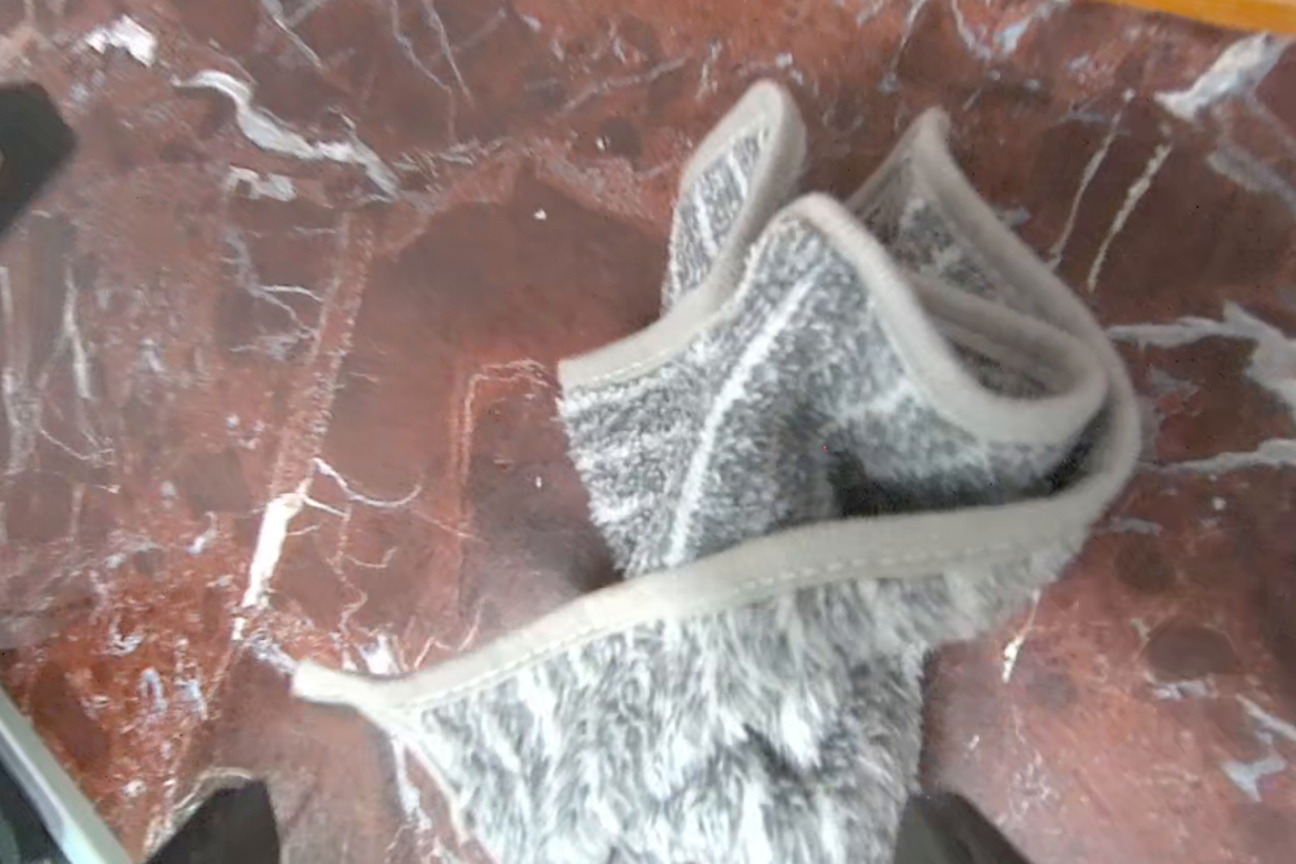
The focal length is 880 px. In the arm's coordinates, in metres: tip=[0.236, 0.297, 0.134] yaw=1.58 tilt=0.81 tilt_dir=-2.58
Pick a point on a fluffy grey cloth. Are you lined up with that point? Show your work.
Fluffy grey cloth: pixel (856, 449)
Where the gripper would land if lowered vertically: (756, 719)
Offset right in the image ≈ 0.019 m
Offset up in the image ≈ 0.041 m
Image right, in the arm's axes = (cos(yaw), sin(yaw)) = (cos(1.58), sin(1.58)) = (-0.009, 1.000)
Image up, in the arm's axes = (-sin(yaw), cos(yaw)) = (-1.000, -0.009)
Move = offset right × image right + offset up × image up = 0.019 × (-0.009, 1.000) + 0.041 × (-1.000, -0.009) = (-0.041, 0.019) m
Target = tip + move = (0.236, 0.297) + (-0.041, 0.019) = (0.195, 0.316) m
Length of the move = √((-0.041)² + 0.019²) = 0.045 m
Lined up (within 0.02 m)? 0.045 ≥ 0.02, so no
